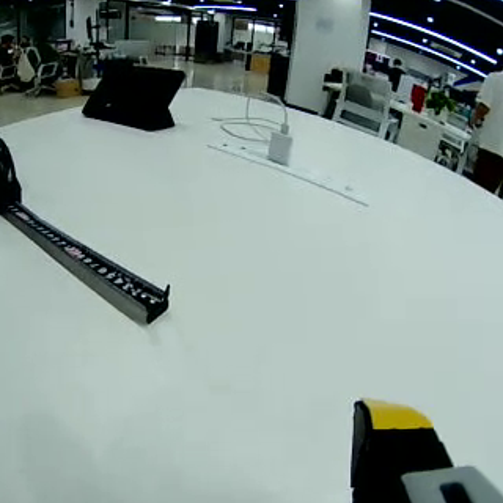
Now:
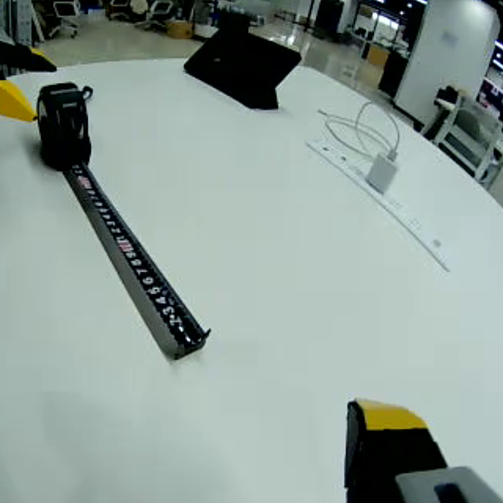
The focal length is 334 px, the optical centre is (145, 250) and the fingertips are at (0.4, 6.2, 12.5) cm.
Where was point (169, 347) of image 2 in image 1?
[137, 314]
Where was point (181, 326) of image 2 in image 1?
[143, 293]
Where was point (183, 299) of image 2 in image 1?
[137, 274]
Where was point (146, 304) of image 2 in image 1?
[106, 287]
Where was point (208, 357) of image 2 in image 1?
[174, 313]
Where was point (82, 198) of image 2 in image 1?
[24, 229]
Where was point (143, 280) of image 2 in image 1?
[98, 271]
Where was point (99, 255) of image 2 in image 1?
[52, 265]
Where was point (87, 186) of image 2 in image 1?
[25, 218]
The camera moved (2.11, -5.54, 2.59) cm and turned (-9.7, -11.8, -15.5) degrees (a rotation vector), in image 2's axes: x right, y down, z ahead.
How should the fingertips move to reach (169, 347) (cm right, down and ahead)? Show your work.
Match in image 1: (137, 314)
Lens distortion: small
With the camera's turn undone = (137, 314) rotated by (9.7, 11.8, 15.5) degrees = (196, 262)
Shift in y = 262 - 347 = -85 px
Pixels from centre = 262 - 250 = 12 px
Depth = (focal length × move down - pixels from centre × move ahead) / shift = (334 × (-5.54) - 12 × 2.59) / (-85) = (-1850.36 - 31.08) / (-85) = -1881.44 / (-85) = 22.1 cm
Right of the camera ≈ 1.6 cm
Down from the camera ≈ 6.6 cm
Offset = (right, down, depth) - fingertips = (1.6, 6.6, 22.1) - (0.4, 6.2, 12.5) = (1.2, 0.4, 9.6) cm
Is that point where the fingertips would close? no
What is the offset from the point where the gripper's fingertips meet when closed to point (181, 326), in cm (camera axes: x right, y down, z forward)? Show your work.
Match in image 1: (143, 293)
Lens distortion: small
With the camera's turn undone = (143, 293) rotated by (9.7, 11.8, 15.5) degrees = (208, 244)
Shift in y = 244 - 326 = -82 px
Pixels from centre = 244 - 250 = -6 px
Depth = (focal length × move down - pixels from centre × move ahead) / shift = (334 × (-5.54) - (-6) × 2.59) / (-82) = (-1850.36 - (-15.54)) / (-82) = -1834.82 / (-82) = 22.4 cm
Right of the camera = (x - centre x) × depth / focal length = (181 - 145) × 22.4 / 334 = 2.4 cm
Down from the camera = (y - centre y) × depth / focal length = (326 - 250) × 22.4 / 334 = 5.1 cm
Offset = (right, down, depth) - fingertips = (2.4, 5.1, 22.4) - (0.4, 6.2, 12.5) = (2.0, -1.1, 9.9) cm
Is that point where the fingertips would close? no
